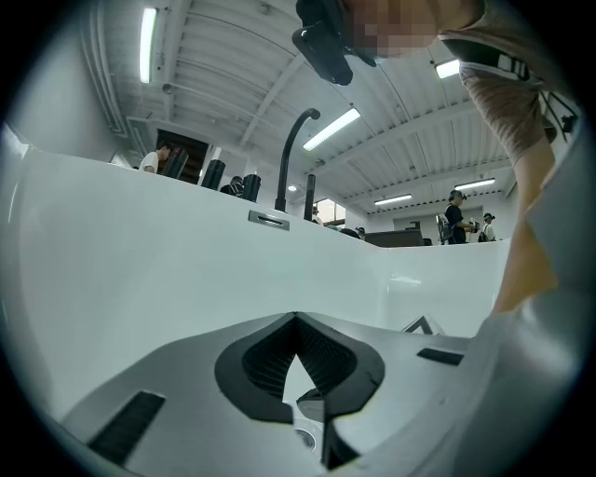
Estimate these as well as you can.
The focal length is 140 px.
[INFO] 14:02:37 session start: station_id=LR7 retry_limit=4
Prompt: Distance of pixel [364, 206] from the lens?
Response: 521.5 cm

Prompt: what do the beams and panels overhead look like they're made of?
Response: painted metal, probably steel

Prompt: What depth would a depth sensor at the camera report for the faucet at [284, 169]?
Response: 42.1 cm

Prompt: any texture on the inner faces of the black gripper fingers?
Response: Yes, the inner faces are lined with fine ridges.

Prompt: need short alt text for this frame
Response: Wrist-camera view from inside a white basin

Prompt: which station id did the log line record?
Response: The log line gives the station id as LR7.

